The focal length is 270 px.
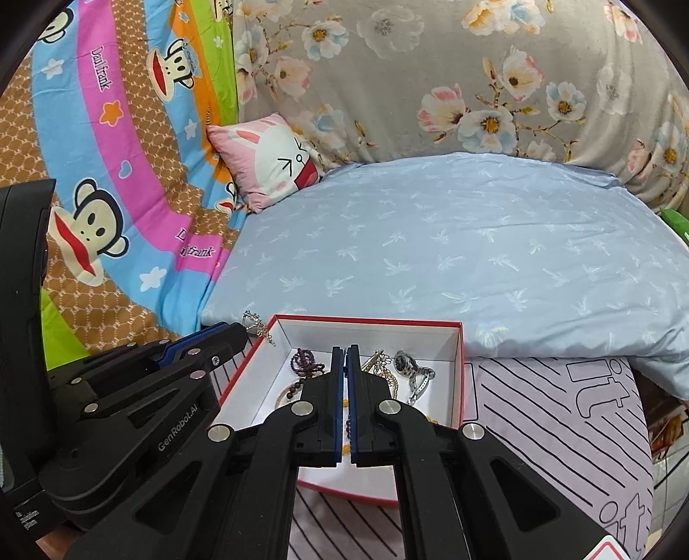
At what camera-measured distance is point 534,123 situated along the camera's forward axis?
608 mm

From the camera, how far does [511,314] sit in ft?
0.911

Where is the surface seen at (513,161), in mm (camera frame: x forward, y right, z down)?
(713, 579, -446)

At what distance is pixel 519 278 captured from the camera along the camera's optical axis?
0.325m

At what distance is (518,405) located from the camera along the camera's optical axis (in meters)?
0.219

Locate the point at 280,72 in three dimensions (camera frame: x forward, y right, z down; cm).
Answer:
(72.4, -24.7, -81.1)

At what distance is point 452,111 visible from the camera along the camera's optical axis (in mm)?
703

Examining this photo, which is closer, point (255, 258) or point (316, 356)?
point (316, 356)

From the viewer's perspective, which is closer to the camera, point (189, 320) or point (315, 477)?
point (315, 477)

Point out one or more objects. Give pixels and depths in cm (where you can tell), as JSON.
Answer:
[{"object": "purple bead string", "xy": [306, 360]}, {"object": "lilac striped sheet", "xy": [560, 414], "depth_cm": 19.0}, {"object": "silver watch", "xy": [409, 368], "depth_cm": 28.5}, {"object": "gold chain bracelet", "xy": [256, 325]}]

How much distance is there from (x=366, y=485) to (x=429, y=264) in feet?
1.033

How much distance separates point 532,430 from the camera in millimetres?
191

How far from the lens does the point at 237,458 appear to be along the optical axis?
0.198 feet

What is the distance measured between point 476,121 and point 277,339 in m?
0.913

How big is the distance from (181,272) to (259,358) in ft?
1.045

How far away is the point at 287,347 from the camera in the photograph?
35.4 centimetres

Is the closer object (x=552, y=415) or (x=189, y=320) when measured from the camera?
(x=552, y=415)

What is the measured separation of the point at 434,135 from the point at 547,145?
0.439 meters
